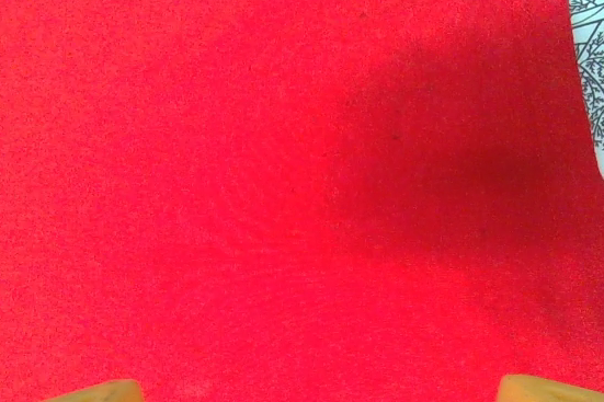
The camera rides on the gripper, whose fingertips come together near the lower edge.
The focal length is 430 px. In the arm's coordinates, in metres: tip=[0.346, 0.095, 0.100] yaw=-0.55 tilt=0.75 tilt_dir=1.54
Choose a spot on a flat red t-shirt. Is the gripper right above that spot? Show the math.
Flat red t-shirt: at (269, 214)
Where the gripper would land: (410, 360)
Error right in the picture ≈ -0.064 m
Error up in the picture ≈ 0.068 m
Picture right, in the arm's axes = (cos(yaw), sin(yaw)) = (cos(-0.55), sin(-0.55)) = (0.853, -0.523)
Picture up, in the arm's axes = (-sin(yaw), cos(yaw)) = (0.523, 0.853)
Move = error right × picture right + error up × picture up = -0.064 × (0.853, -0.523) + 0.068 × (0.523, 0.853) = (-0.019, 0.091) m
New position = tip + move = (0.346, 0.095) + (-0.019, 0.091) = (0.327, 0.186) m
Length of the move = √((-0.019)² + 0.091²) = 0.093 m
Lined up (within 0.02 m)? 0.093 ≥ 0.02, so no
